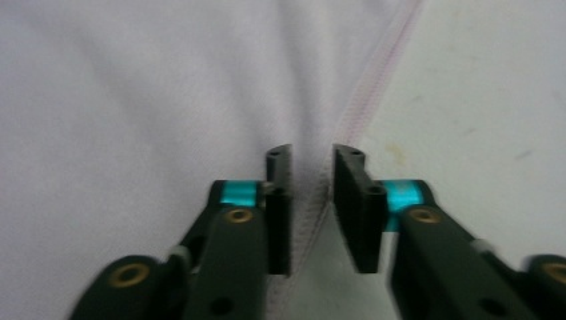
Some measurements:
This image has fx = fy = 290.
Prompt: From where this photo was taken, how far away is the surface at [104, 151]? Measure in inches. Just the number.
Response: 4.9

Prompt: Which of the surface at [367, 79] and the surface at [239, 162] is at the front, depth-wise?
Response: surface at [239, 162]

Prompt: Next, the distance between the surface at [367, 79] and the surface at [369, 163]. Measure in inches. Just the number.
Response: 1.8

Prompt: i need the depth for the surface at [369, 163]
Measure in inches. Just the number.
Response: 4.8

